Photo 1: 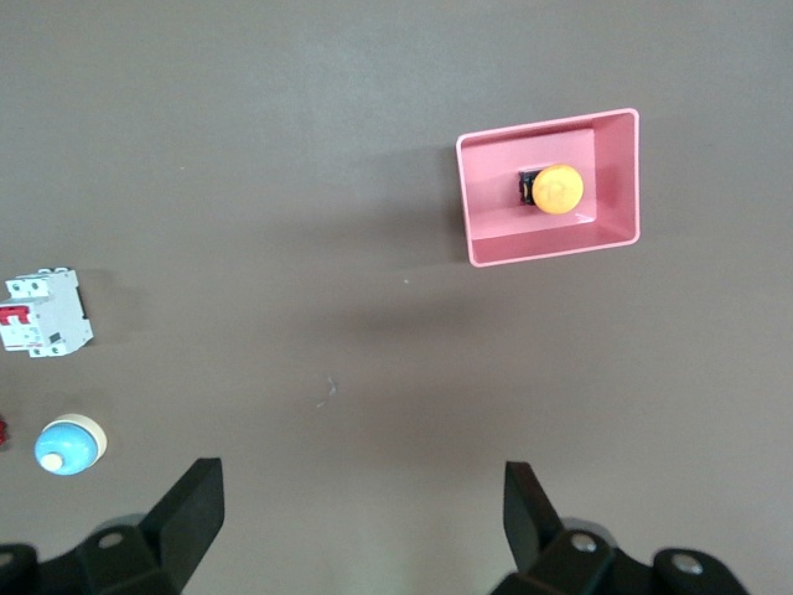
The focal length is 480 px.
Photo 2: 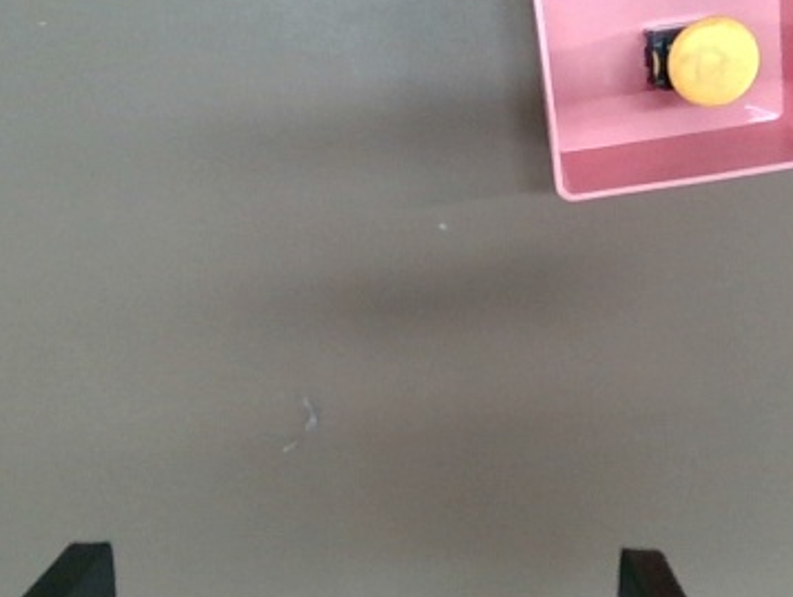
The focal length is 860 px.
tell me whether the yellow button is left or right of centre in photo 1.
right
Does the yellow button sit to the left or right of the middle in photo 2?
right
